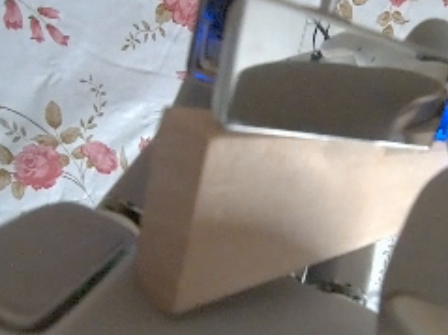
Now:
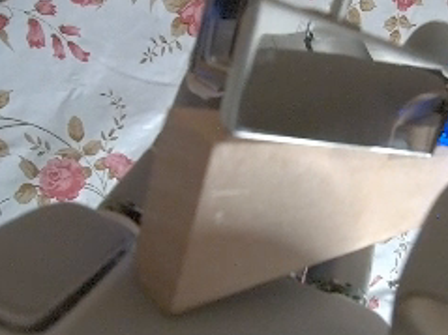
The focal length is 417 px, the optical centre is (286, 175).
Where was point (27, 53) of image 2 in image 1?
[3, 34]
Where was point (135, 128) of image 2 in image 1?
[115, 116]
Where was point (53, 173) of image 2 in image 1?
[29, 159]
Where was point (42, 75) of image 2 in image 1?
[19, 58]
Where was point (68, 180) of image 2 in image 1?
[45, 168]
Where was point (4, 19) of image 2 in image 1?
out of view
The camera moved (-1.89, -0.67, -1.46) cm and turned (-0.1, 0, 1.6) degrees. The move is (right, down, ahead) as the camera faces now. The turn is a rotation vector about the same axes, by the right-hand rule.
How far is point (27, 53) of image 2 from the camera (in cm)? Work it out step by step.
In image 1: (3, 34)
Lens distortion: small, but non-square pixels can throw off triangulation
Depth ≈ 44.7 cm
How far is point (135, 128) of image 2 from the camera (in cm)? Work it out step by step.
In image 1: (115, 116)
Lens distortion: small, but non-square pixels can throw off triangulation
Depth ≈ 50.4 cm
